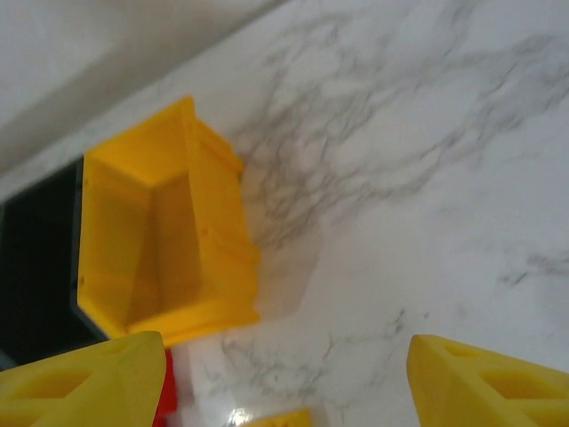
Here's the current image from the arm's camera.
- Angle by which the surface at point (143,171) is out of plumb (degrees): 3
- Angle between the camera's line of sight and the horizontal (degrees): 58
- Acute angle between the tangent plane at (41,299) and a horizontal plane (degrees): 90
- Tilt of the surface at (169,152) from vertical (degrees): 9
